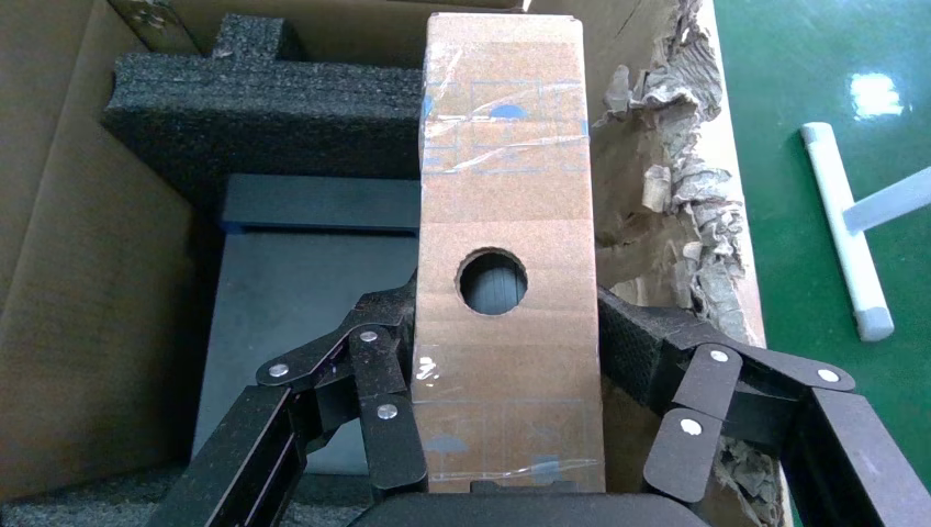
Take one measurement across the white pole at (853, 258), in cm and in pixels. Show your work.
Physical size ≈ 64.2 cm
Edges: (812, 123), (879, 340)
Size in the image = √((879 - 812)² + (340 - 123)²) = 227 px
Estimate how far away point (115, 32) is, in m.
0.32
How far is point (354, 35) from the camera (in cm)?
36.5
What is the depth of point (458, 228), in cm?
13.1
